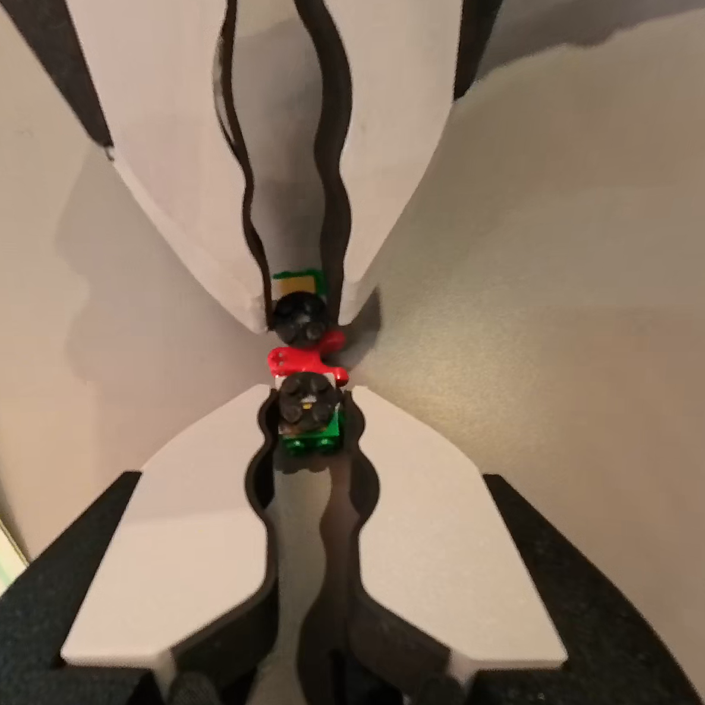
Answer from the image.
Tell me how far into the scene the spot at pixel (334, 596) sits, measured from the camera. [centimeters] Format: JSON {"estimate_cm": 12.3}
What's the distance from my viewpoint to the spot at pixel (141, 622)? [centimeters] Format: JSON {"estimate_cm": 5.9}
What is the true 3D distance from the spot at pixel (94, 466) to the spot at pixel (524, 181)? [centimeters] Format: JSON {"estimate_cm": 17.2}
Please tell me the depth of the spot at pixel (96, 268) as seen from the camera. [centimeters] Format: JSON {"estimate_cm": 16.5}
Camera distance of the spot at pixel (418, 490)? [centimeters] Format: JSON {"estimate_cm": 8.9}
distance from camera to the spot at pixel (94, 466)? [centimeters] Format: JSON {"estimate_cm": 13.5}
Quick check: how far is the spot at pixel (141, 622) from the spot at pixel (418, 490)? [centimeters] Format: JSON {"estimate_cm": 5.3}
